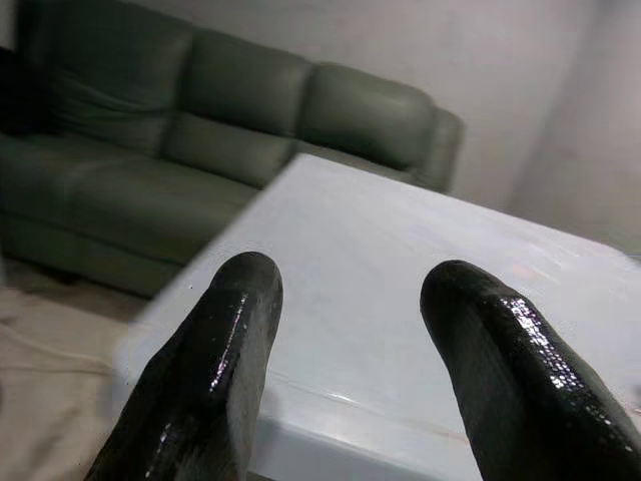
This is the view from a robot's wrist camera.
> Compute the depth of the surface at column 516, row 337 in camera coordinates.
About 7 centimetres
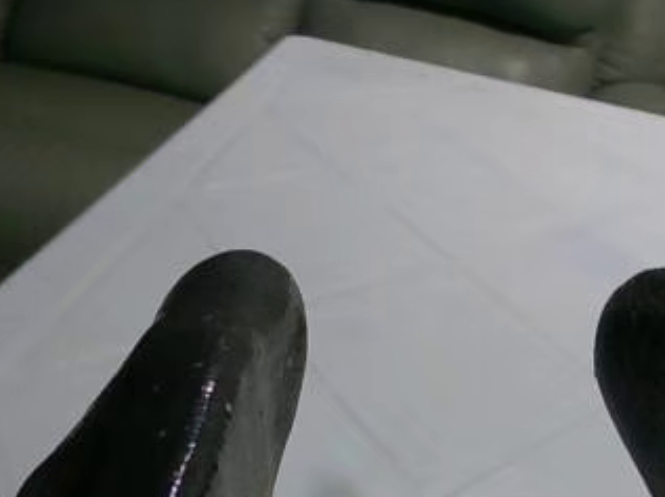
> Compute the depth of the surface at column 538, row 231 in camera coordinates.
About 48 centimetres
